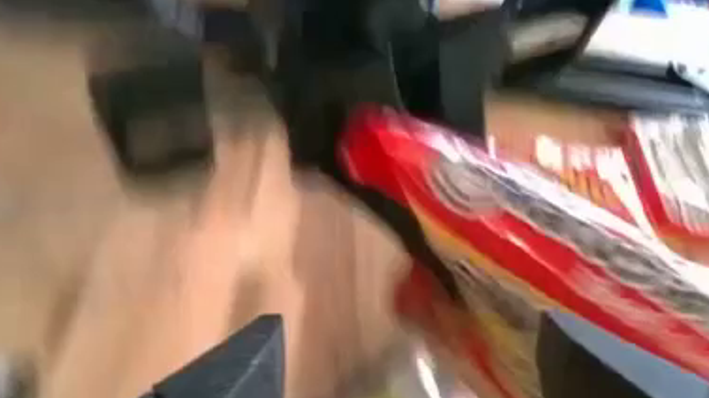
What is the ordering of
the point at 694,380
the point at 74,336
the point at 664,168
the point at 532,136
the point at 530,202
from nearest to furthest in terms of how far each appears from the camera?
the point at 694,380, the point at 530,202, the point at 74,336, the point at 664,168, the point at 532,136

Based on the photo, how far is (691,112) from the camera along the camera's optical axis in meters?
0.550

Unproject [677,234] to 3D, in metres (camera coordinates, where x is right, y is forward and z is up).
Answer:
(0.238, 0.445, -0.027)

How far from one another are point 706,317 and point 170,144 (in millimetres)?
154

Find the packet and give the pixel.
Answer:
[596, 298]

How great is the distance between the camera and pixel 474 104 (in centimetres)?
20.0

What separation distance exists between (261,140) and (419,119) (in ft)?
1.006

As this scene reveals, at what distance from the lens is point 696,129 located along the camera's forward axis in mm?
503

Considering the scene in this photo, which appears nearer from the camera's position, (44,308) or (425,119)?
(425,119)

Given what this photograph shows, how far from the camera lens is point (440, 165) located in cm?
17.0

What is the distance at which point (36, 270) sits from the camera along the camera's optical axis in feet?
1.242

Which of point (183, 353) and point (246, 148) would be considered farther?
point (246, 148)

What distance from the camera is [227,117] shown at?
49.5 centimetres

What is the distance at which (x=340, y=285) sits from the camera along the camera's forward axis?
39.8 centimetres

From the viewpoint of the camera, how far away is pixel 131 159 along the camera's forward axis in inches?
7.60

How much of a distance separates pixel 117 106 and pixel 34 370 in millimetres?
228

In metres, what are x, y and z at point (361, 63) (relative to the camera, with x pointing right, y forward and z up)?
(0.002, 0.190, 0.041)

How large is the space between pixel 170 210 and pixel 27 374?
13.9 cm
